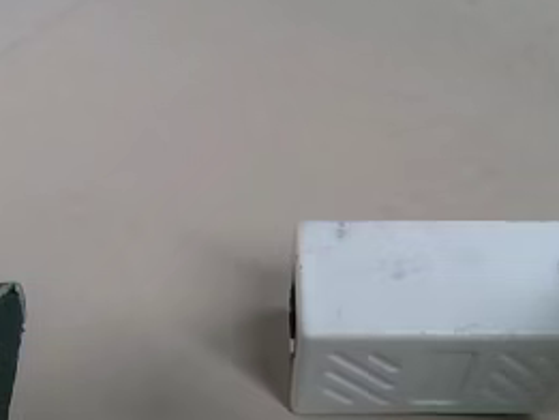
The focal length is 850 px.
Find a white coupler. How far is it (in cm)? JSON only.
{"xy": [448, 318], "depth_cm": 9.4}
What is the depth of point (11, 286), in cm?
10.1
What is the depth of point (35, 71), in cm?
14.9
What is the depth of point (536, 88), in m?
0.151
